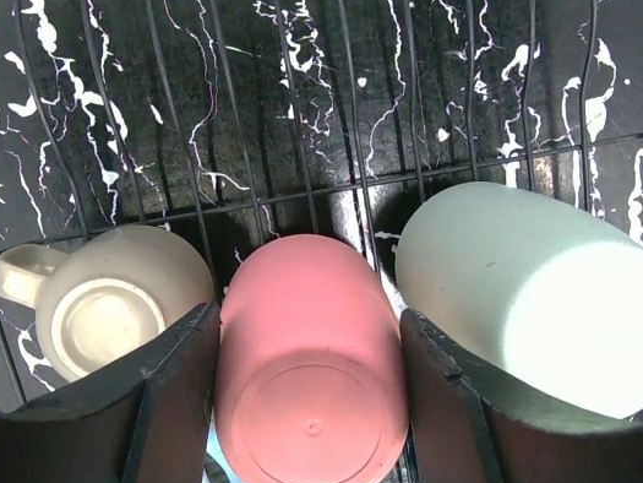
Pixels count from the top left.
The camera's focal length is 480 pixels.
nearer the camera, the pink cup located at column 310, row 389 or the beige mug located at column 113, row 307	the pink cup
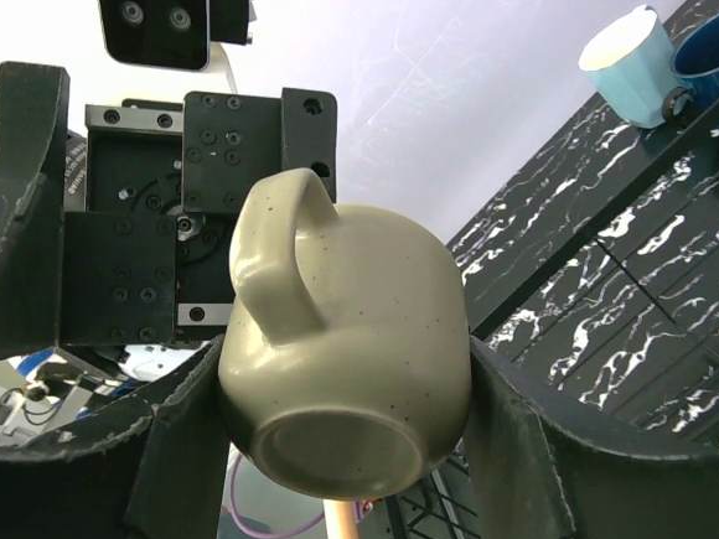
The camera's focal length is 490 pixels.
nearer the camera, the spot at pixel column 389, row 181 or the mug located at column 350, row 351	the mug located at column 350, row 351
